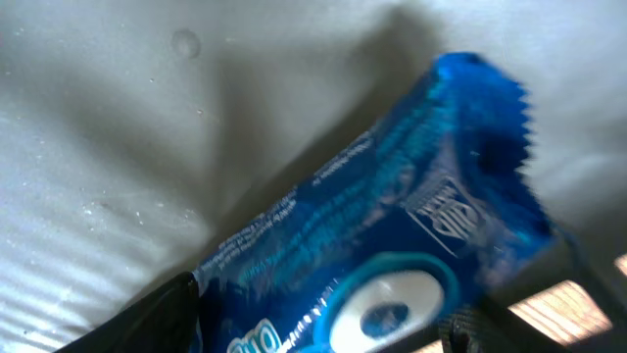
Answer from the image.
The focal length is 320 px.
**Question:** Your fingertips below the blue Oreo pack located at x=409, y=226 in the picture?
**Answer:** yes

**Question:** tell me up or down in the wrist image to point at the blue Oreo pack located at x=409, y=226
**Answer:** up

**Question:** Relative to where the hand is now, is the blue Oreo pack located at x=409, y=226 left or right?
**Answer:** right

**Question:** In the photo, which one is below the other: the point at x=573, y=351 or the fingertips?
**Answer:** the point at x=573, y=351

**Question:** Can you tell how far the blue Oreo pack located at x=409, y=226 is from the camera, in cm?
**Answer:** 7.2

